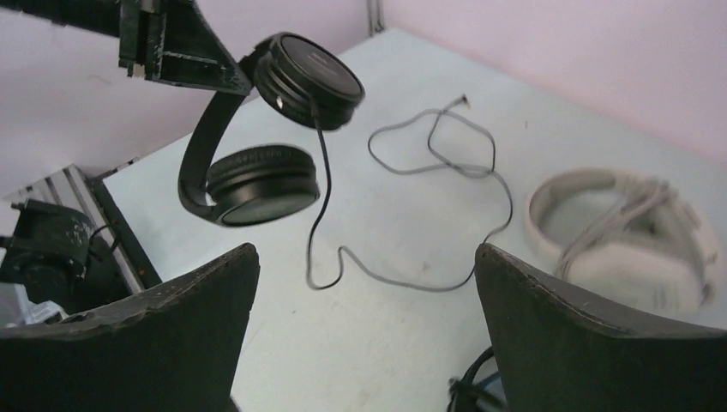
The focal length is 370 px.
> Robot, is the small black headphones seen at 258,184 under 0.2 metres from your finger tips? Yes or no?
yes
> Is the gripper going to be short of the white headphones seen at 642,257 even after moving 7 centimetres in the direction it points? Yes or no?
yes
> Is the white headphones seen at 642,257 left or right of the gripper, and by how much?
Approximately 271 millimetres right.
